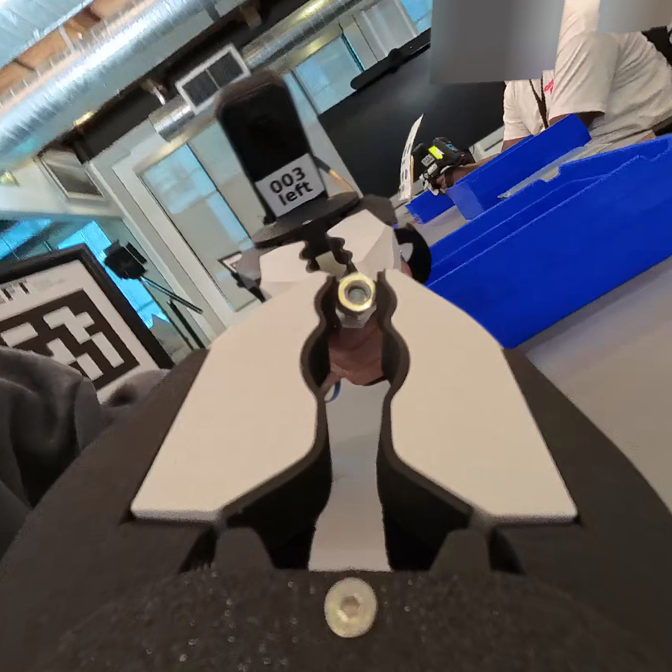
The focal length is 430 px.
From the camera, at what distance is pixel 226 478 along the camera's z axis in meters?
0.07

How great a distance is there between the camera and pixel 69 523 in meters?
0.07

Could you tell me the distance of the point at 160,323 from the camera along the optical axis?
4.80m

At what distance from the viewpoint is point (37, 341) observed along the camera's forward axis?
63.2 cm

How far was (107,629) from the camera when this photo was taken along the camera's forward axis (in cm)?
5.1

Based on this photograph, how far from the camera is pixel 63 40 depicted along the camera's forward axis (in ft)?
10.97

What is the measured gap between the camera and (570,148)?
92.1 cm

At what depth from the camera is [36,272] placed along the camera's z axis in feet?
2.16

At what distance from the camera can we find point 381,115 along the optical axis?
3.77 meters
